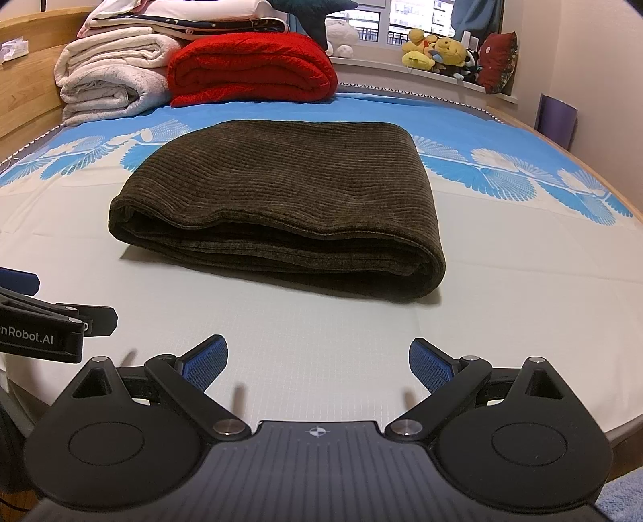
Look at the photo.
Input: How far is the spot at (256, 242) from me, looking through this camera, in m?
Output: It's roughly 0.235 metres from the lens.
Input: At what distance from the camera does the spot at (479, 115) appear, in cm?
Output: About 104.5 centimetres.
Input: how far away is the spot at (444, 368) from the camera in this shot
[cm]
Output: About 9.4 centimetres.
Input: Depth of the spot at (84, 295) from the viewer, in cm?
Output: Roughly 22.6 centimetres.
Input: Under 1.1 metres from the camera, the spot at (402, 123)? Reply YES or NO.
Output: YES.
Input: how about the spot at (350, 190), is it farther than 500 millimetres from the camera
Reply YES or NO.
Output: NO.
